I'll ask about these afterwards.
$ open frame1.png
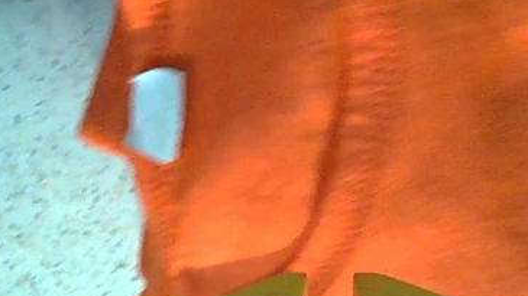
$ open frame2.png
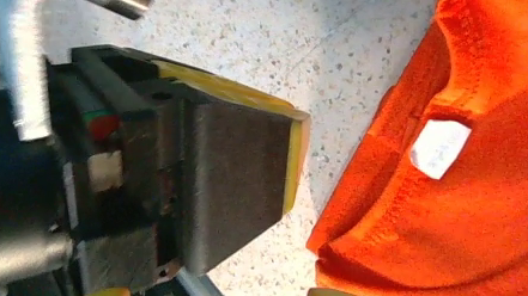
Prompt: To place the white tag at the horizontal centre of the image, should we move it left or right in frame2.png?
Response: left

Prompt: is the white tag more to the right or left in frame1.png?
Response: left

